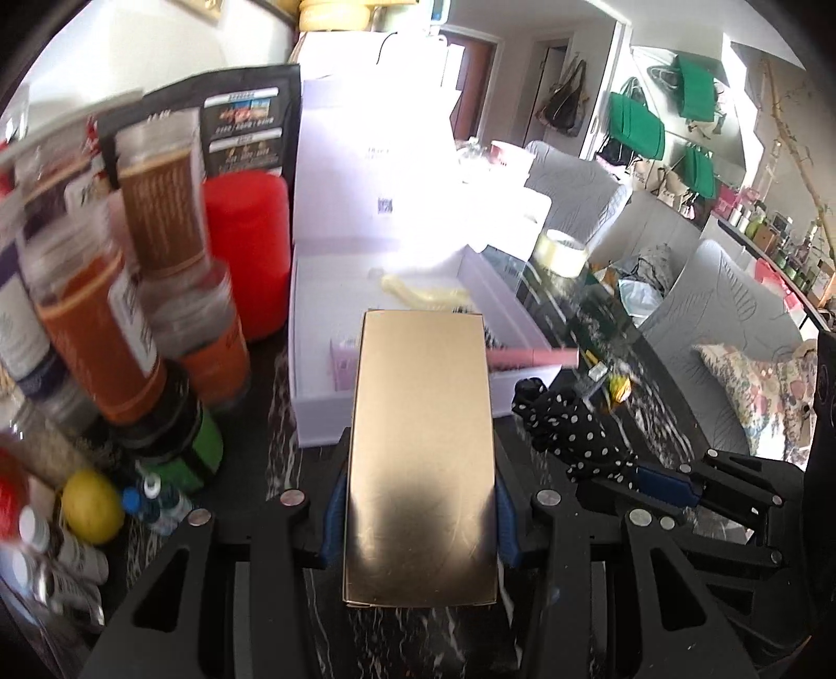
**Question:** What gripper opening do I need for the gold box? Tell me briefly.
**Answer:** Around 1.7 inches, I'd say.

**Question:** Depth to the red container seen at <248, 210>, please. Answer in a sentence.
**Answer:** Its depth is about 8.3 inches.

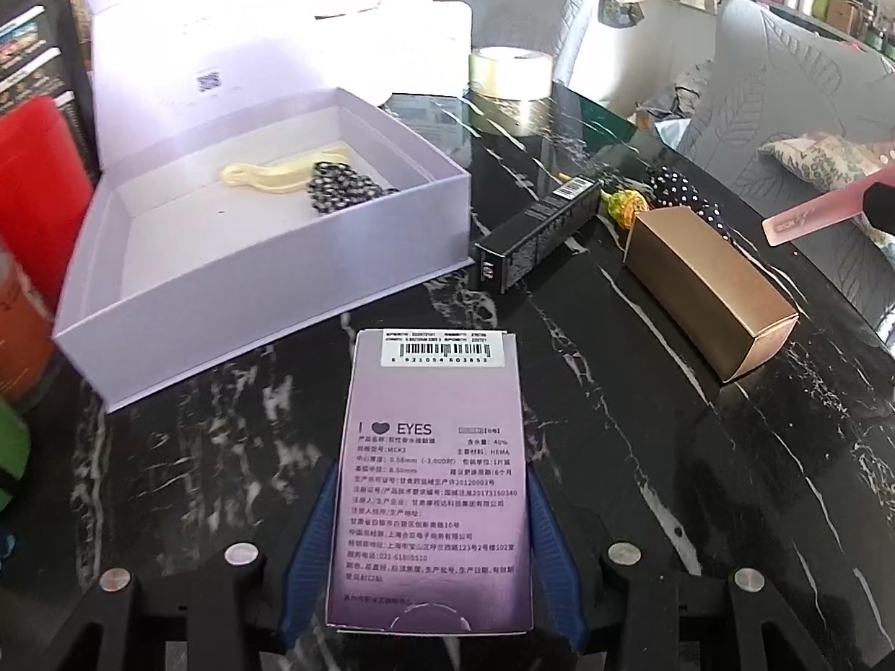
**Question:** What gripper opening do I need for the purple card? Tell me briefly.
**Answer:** Around 1.9 inches, I'd say.

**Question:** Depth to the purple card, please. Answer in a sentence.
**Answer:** Its depth is about 4.0 inches.

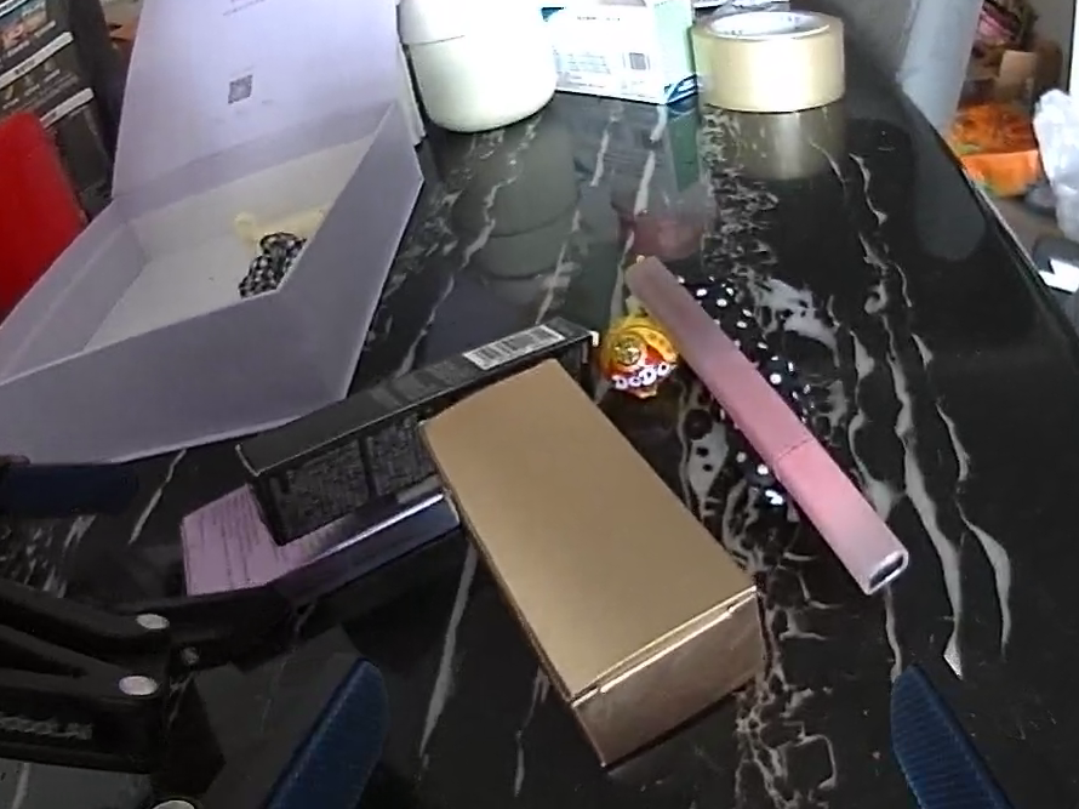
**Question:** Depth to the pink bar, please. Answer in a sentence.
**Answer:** Its depth is about 7.6 inches.

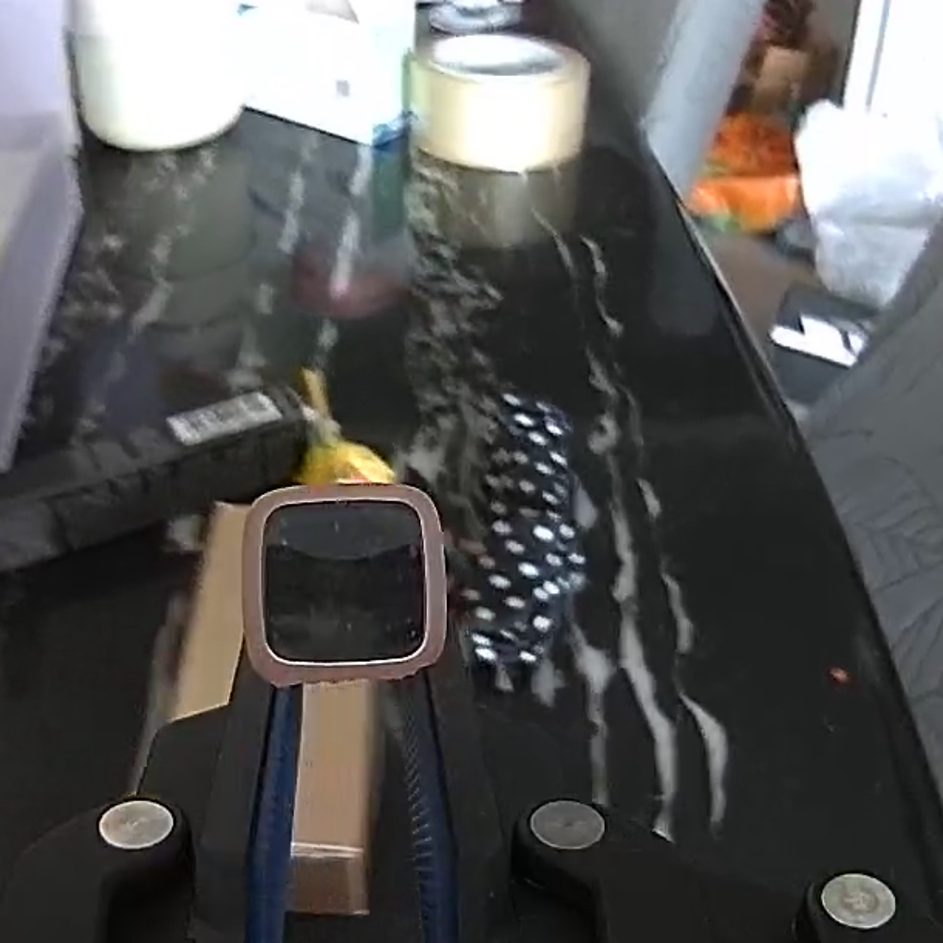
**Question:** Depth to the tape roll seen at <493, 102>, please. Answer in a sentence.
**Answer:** Its depth is about 19.3 inches.

